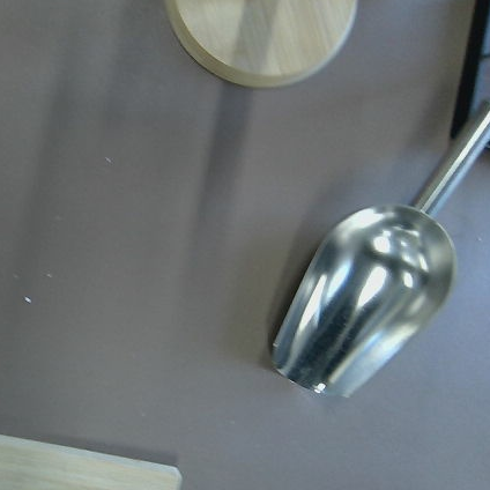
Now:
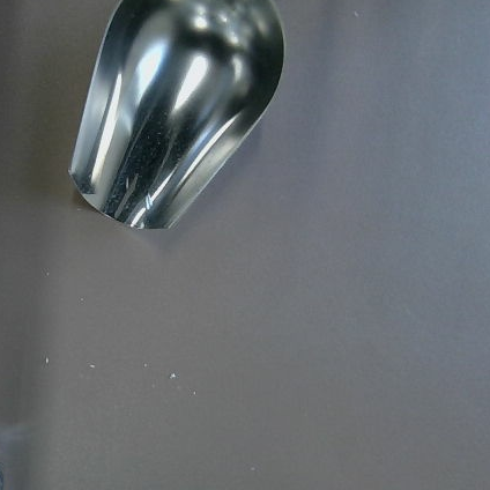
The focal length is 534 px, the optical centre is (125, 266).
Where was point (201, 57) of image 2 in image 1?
[381, 270]
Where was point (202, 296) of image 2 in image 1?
[354, 451]
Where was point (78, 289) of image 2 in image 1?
[255, 438]
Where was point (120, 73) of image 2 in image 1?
[323, 276]
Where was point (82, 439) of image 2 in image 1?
out of view
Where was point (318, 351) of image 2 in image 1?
out of view
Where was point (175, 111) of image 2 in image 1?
[357, 309]
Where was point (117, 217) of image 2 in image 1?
[299, 383]
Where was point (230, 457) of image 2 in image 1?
out of view
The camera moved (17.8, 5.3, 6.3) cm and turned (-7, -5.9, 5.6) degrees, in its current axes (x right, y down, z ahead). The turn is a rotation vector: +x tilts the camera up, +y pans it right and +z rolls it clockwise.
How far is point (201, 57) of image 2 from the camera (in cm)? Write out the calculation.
In image 1: (381, 270)
Lens distortion: small
Without the rotation = (381, 270) rotated by (7, 5.9, -5.6) degrees = (451, 173)
Parallax in x = 451 - 201 = 250 px
Pixels from centre = 451 - 125 = 326 px
Depth = (focal length × move right - pixels from centre × move ahead) / parallax = (534 × 17.8 - 326 × 6.3) / 250 = (9505.2 - 2053.8) / 250 = 7451.4 / 250 = 29.8 cm
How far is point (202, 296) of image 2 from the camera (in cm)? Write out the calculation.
In image 1: (354, 451)
Lens distortion: small
Without the rotation = (354, 451) rotated by (7, 5.9, -5.6) degrees = (428, 362)
Parallax in x = 428 - 202 = 226 px
Pixels from centre = 428 - 125 = 303 px
Depth = (focal length × move right - pixels from centre × move ahead) / parallax = (534 × 17.8 - 303 × 6.3) / 226 = (9505.2 - 1908.9) / 226 = 7596.3 / 226 = 33.6 cm
